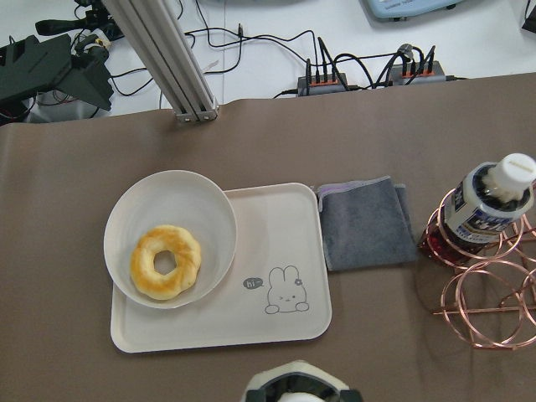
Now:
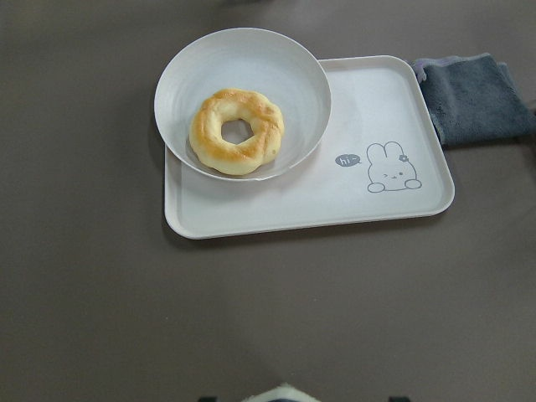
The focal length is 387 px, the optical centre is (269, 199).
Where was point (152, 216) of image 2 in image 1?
[104, 330]
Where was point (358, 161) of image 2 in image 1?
[261, 284]
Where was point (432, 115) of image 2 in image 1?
[324, 244]
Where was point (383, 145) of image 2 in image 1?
[284, 269]
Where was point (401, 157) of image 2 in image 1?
[296, 281]
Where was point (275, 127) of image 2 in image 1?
[190, 263]
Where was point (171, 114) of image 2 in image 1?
[119, 243]
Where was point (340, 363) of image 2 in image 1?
out of view
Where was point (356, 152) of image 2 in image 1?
[260, 276]
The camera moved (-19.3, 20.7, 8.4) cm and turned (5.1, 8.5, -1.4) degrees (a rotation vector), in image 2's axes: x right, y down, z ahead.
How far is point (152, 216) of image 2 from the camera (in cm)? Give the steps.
Match in image 1: (104, 330)
Lens distortion: small
With the camera's turn undone = (104, 330) rotated by (-5.1, -8.5, 1.4) degrees = (19, 377)
Shift in y = 377 - 216 = 161 px
Pixels from centre = 377 - 199 = 178 px
Depth = (focal length · move down - pixels from centre · move ahead) / shift = (387 · 20.7 - 178 · 8.4) / 161 = (8010.9 - 1495.2) / 161 = 6515.7 / 161 = 40.5 cm
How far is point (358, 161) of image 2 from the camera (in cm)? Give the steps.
Match in image 1: (261, 284)
Lens distortion: small
With the camera's turn undone = (261, 284) rotated by (-5.1, -8.5, 1.4) degrees = (199, 322)
Shift in y = 322 - 161 = 161 px
Pixels from centre = 322 - 199 = 123 px
Depth = (focal length · move down - pixels from centre · move ahead) / shift = (387 · 20.7 - 123 · 8.4) / 161 = (8010.9 - 1033.2) / 161 = 6977.7 / 161 = 43.3 cm
